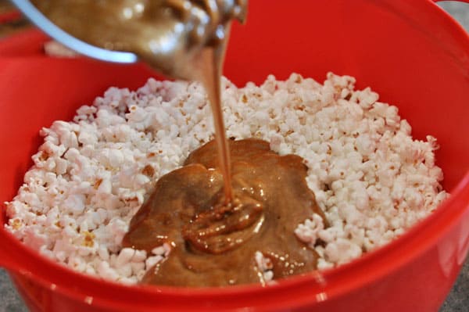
Operator: In this image, which is closer: the spot at (424, 119) or the spot at (160, 46)?
Robot: spot at (160, 46)
Operator: In this image, which is closer: the puddle of caramel or the spot at (78, 87)?
Robot: puddle of caramel
Operator: distance from camera to the spot at (257, 239), in millimeters? Number only.
Robot: 588
Operator: How far would I have to move to get from the spot at (160, 46) to the puddle of caramel @ (229, 225) in a straight line, in millimeters? Number only.
Robot: 135
Operator: Please estimate how far the spot at (257, 239) lies from the spot at (424, 119). Answer in millimeters. Number only.
Robot: 173
